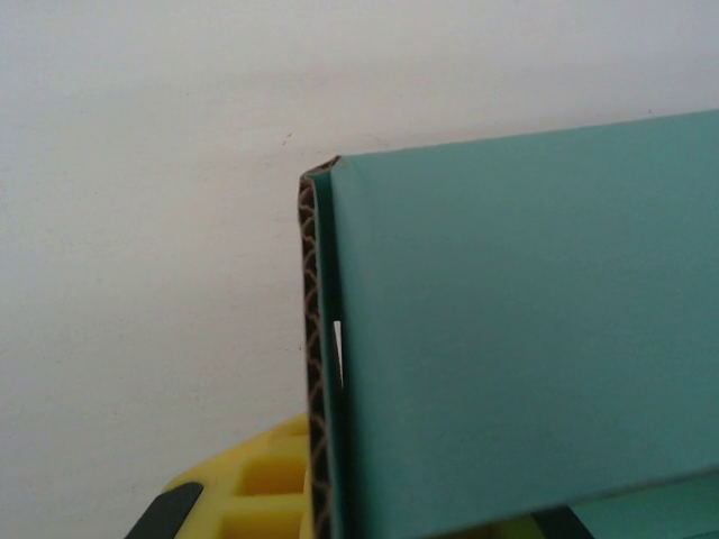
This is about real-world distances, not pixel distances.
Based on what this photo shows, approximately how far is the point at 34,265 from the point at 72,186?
0.031 m

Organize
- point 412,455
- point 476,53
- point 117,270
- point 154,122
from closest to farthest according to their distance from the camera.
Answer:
1. point 412,455
2. point 117,270
3. point 154,122
4. point 476,53

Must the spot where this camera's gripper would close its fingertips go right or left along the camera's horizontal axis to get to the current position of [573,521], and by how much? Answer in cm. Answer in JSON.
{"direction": "right", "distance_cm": 2.5}

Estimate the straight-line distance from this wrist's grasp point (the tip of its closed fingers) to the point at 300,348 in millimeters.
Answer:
48

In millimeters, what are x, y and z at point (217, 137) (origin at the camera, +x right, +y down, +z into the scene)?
(-53, -50, 167)

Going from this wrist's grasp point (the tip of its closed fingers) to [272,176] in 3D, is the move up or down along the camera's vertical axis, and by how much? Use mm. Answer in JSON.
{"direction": "up", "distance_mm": 68}

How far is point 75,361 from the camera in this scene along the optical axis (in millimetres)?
131

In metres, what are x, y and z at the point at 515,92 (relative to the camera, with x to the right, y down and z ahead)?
(0.066, -0.073, 0.181)

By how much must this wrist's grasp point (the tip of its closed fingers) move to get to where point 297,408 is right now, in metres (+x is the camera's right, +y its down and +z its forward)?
(-0.019, 0.006, 0.035)

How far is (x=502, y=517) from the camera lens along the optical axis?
0.183 ft

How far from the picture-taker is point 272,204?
0.510ft

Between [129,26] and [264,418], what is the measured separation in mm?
177

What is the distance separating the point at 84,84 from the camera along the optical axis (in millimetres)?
176

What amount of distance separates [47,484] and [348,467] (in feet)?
0.324

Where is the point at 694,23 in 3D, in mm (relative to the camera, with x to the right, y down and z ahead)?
(156, -114, 202)

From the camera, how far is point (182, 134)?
0.167 meters

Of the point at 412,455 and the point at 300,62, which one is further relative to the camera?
the point at 300,62

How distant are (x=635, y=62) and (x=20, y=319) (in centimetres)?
25.6

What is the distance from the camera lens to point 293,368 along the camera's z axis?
0.436 feet

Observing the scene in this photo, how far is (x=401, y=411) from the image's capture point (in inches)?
2.73

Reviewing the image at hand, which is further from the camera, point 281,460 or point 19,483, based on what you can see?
point 19,483

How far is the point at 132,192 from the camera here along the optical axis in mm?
156

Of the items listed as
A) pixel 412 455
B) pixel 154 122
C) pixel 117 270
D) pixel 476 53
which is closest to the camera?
pixel 412 455

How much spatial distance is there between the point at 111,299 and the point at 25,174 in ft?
0.206

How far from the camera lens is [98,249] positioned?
0.480ft

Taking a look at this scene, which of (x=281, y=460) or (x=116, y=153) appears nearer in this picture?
(x=281, y=460)

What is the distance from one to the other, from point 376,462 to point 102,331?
10.7 cm
